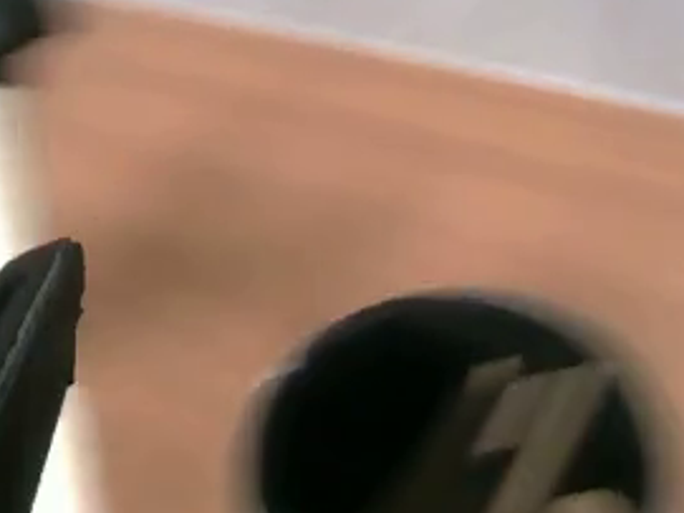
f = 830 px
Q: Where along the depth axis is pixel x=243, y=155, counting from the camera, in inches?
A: 31.3 inches from the camera.
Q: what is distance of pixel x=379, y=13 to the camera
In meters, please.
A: The depth is 0.847 meters.
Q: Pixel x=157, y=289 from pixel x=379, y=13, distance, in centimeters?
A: About 37.5 centimeters, straight-line.
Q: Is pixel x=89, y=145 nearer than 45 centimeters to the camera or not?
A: no
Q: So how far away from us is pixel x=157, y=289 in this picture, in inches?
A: About 26.4 inches.
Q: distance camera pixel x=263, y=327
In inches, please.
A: I'd estimate 24.5 inches.
